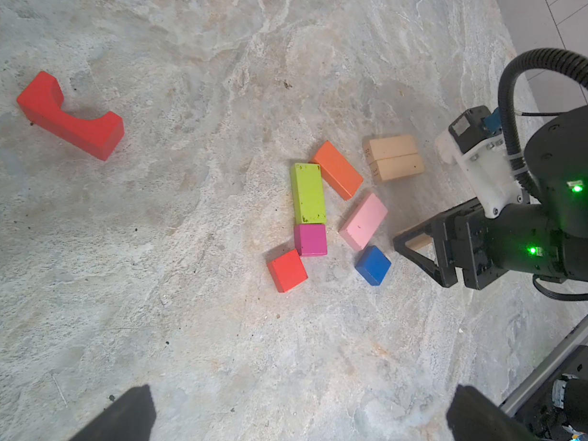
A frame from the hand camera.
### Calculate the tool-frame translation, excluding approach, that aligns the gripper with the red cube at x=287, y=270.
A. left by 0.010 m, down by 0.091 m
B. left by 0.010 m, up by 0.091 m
A

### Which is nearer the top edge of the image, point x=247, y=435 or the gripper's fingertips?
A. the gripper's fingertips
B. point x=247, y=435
A

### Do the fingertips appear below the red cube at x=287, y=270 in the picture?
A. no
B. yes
B

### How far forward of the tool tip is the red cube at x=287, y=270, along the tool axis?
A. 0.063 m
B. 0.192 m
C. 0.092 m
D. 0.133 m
B

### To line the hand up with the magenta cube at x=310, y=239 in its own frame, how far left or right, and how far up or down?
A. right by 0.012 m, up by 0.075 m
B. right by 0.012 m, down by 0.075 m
B

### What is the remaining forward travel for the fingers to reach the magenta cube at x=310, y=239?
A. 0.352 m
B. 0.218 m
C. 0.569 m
B

